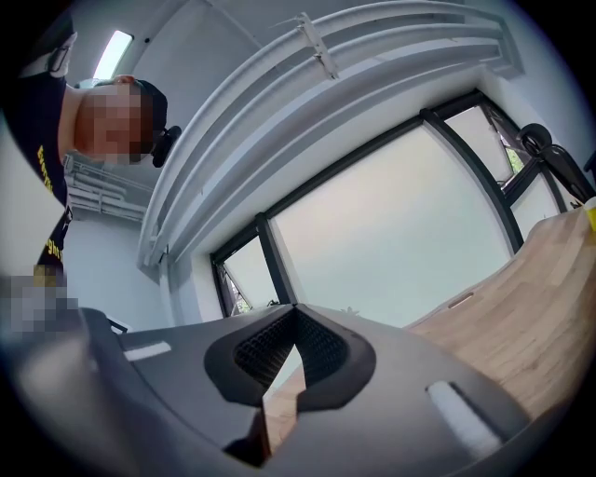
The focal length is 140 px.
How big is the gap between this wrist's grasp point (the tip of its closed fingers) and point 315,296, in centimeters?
99.4

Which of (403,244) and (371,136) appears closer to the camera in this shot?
(403,244)

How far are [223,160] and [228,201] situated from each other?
373mm

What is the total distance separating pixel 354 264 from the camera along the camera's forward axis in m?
0.899

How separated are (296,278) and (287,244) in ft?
0.944

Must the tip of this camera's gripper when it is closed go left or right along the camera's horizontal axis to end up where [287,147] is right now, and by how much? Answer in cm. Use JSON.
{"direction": "left", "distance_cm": 6.7}

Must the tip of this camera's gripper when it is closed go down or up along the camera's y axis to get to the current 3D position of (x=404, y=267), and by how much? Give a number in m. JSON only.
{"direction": "down", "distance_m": 0.144}

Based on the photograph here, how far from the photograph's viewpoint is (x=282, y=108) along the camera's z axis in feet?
2.174

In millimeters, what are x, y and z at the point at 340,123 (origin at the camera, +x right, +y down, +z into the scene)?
(255, -679, 698)

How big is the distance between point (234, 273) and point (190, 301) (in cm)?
62.0

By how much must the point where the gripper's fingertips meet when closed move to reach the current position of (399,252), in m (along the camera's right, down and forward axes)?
(0.638, 0.052, 0.663)

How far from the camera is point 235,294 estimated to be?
5.167 feet

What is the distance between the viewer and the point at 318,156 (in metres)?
0.872

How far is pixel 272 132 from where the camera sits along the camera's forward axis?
2.719 feet

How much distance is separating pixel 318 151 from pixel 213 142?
0.686 m

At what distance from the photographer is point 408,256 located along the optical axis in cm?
73.9

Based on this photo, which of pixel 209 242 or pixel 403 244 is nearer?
pixel 403 244

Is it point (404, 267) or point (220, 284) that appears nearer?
point (404, 267)

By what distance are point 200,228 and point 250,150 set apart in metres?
0.977

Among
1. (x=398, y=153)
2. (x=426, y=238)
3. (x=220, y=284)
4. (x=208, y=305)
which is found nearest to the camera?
(x=426, y=238)

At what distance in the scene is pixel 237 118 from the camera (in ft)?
2.116

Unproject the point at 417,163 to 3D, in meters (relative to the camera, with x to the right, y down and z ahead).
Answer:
(0.832, -0.506, 0.742)

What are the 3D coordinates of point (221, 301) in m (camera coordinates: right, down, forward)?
(-0.872, 0.741, 1.404)

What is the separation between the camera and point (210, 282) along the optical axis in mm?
1426

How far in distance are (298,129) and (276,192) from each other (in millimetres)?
493

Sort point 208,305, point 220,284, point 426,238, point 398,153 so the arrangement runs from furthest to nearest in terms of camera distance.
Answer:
point 220,284 > point 208,305 > point 398,153 > point 426,238

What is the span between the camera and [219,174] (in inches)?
37.87
